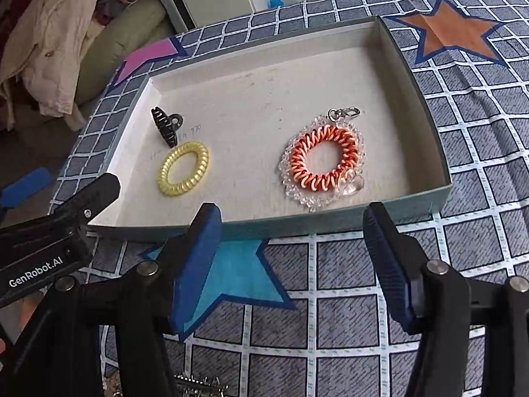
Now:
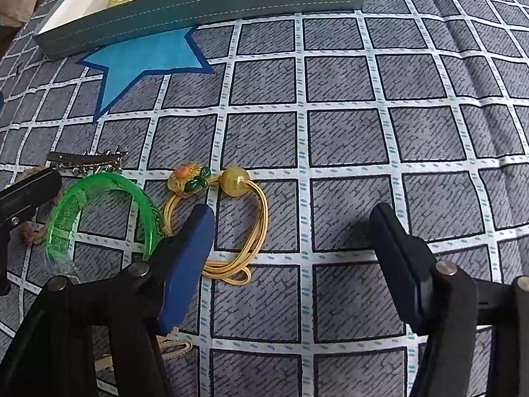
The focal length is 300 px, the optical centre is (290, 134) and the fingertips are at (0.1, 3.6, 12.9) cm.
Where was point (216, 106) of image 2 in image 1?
[305, 349]
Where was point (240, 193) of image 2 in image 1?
out of view
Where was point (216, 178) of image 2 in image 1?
out of view
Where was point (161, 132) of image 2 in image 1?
[255, 369]
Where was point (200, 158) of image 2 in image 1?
[297, 395]
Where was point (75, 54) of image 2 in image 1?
[135, 242]
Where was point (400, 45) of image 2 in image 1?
[477, 263]
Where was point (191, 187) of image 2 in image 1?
out of view
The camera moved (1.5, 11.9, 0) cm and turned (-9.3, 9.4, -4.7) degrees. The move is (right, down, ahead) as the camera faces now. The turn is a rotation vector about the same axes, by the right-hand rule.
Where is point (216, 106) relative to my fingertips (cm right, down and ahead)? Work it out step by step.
Match in image 1: (305, 349)
Lens distortion: too large to triangulate
Depth by eye ≈ 16.3 cm
Right of the camera = (x - centre x) · depth / focal length = (216 - 290) · 16.3 / 300 = -4.0 cm
Down from the camera = (y - centre y) · depth / focal length = (106 - 134) · 16.3 / 300 = -1.5 cm
From the fingertips = (right, down, depth) - fingertips = (-4.0, -1.5, 16.3) - (0.1, 3.6, 12.9) = (-4.1, -5.1, 3.4) cm
Is that point where the fingertips would close? no
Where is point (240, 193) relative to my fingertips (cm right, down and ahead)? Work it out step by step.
Match in image 1: out of view, so can't triangulate
Depth by eye ≈ 13.1 cm
Right of the camera = (x - centre x) · depth / focal length = (240 - 290) · 13.1 / 300 = -2.2 cm
Down from the camera = (y - centre y) · depth / focal length = (193 - 134) · 13.1 / 300 = 2.6 cm
From the fingertips = (right, down, depth) - fingertips = (-2.2, 2.6, 13.1) - (0.1, 3.6, 12.9) = (-2.3, -1.0, 0.2) cm
Is that point where the fingertips would close? maybe
